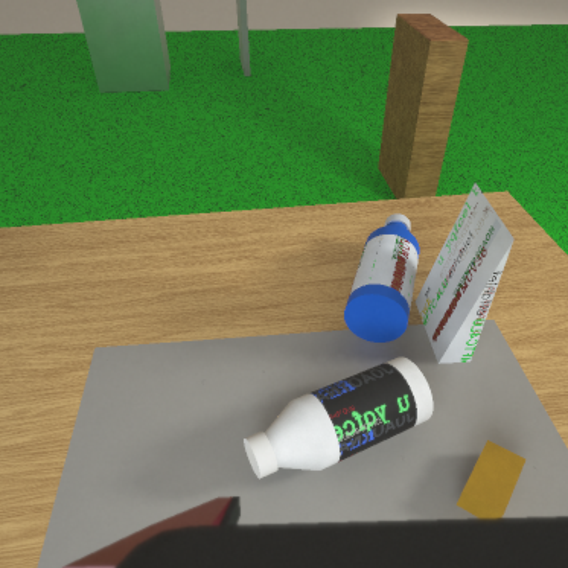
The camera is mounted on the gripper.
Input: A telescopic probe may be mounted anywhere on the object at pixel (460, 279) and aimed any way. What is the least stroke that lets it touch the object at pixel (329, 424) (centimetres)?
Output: 5.9 centimeters
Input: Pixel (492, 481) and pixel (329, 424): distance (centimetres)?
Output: 12.2 centimeters
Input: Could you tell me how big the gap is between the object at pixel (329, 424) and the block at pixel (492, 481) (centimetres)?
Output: 4.4 centimeters
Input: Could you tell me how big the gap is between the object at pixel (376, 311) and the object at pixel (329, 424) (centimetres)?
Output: 5.2 centimeters
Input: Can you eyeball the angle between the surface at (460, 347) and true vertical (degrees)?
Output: 0 degrees
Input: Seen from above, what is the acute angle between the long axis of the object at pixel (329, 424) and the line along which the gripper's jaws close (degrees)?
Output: 27 degrees
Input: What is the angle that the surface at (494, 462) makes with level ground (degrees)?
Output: 0 degrees
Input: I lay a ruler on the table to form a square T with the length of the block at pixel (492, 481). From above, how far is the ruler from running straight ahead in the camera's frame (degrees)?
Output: 54 degrees
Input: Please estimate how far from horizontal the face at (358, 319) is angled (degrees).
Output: 90 degrees
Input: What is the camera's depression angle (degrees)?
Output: 39 degrees
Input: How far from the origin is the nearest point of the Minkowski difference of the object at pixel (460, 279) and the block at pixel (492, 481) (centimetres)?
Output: 9.6 centimeters
